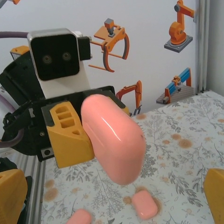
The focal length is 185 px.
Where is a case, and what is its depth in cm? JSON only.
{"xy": [113, 137], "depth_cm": 9.8}
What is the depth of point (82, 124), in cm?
13.4
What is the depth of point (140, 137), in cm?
9.8
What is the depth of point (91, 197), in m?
0.458
